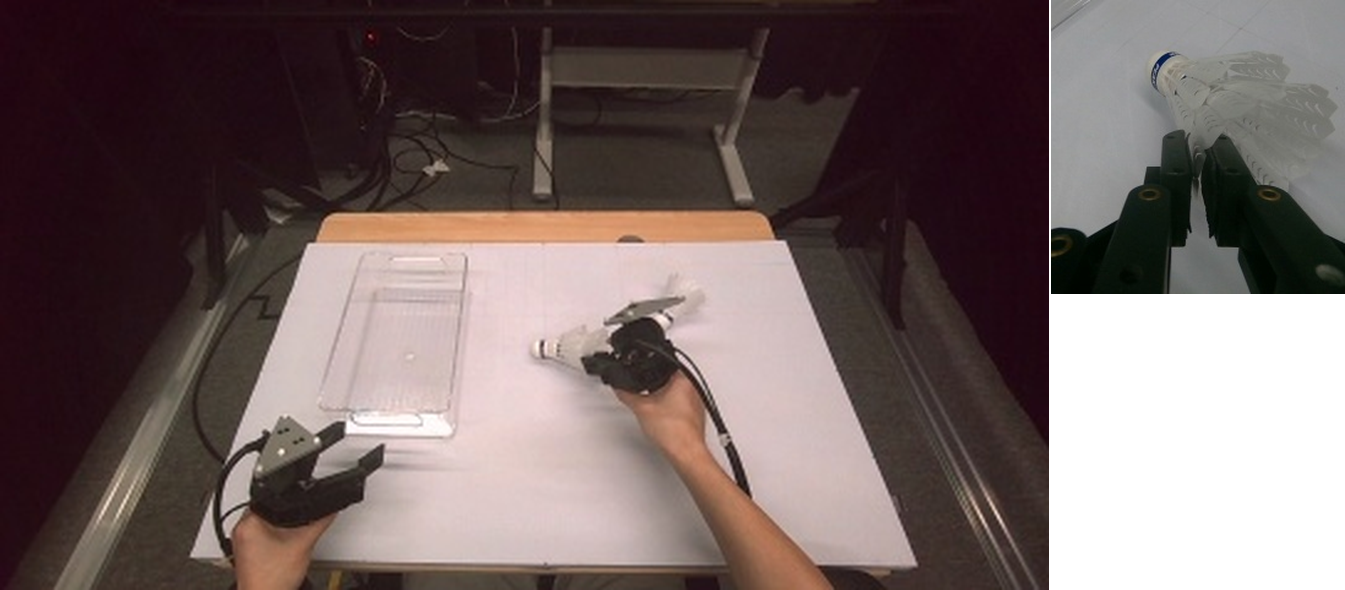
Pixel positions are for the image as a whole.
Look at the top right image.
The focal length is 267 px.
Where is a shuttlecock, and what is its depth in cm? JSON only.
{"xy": [1239, 107], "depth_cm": 11.3}
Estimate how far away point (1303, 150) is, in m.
0.130
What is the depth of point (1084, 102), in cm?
17.9
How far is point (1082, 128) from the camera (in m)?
0.170
